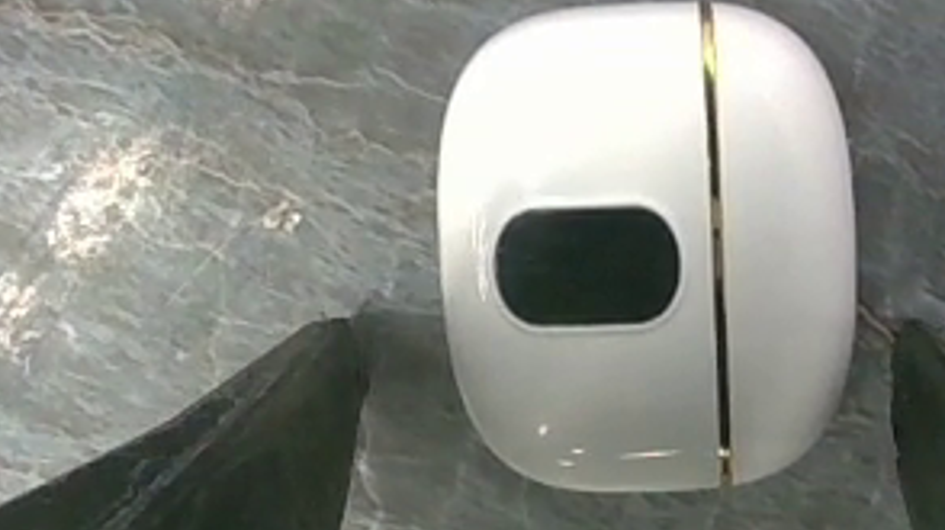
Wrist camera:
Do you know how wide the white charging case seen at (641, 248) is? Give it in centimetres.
4.3 cm
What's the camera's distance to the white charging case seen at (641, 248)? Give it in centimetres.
12.8 cm
